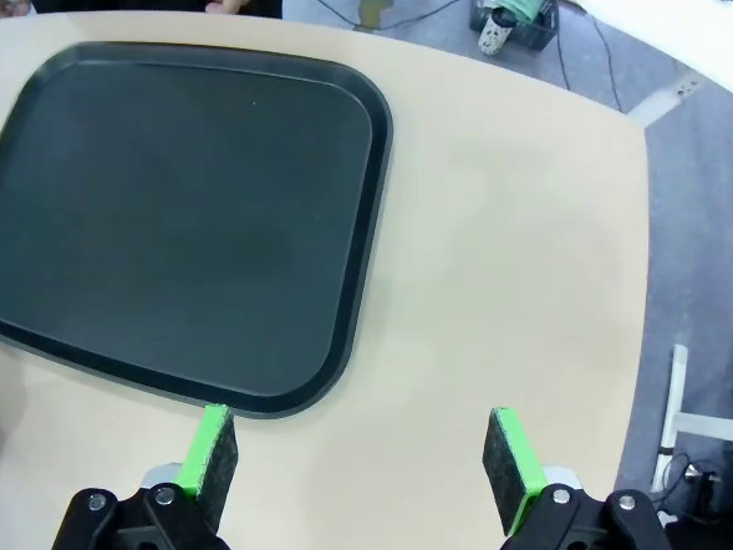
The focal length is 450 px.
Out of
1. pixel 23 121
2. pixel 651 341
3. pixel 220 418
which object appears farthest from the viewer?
pixel 651 341

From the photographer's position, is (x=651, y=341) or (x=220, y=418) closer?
(x=220, y=418)

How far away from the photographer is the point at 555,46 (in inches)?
54.58

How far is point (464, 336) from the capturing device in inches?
12.47

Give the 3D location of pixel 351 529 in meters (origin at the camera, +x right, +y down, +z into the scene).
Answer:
(-0.011, 0.183, 0.288)

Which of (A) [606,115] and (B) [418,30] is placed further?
(B) [418,30]

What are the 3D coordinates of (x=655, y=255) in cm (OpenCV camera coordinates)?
(96.3, -6.8, 128.4)

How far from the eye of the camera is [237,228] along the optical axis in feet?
1.017

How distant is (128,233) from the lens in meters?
0.302

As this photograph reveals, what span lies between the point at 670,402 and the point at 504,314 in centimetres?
131.2

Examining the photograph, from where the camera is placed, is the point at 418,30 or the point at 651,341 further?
the point at 418,30

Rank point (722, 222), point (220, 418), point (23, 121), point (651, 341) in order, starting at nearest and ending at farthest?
point (220, 418), point (23, 121), point (651, 341), point (722, 222)

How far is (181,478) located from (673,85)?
2.706 feet

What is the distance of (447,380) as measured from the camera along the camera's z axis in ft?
1.020

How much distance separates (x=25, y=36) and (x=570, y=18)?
175.3 centimetres

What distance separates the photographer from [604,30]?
1.427 m

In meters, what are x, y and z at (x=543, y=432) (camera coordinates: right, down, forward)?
(0.135, 0.120, 0.311)

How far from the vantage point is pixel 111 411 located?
0.284m

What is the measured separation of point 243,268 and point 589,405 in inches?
11.21

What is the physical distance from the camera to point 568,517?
0.090 m

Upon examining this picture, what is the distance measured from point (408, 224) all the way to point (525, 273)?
0.319 ft

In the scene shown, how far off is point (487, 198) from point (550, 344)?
0.401ft

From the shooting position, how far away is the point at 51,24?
32.7cm
